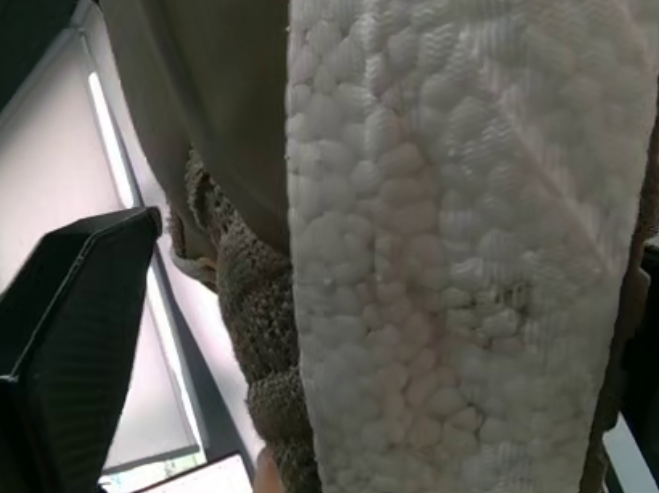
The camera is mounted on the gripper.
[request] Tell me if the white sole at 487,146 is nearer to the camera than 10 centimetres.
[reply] yes
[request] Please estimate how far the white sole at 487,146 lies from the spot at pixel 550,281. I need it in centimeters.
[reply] 1.9
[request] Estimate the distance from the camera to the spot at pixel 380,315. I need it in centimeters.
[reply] 7.7
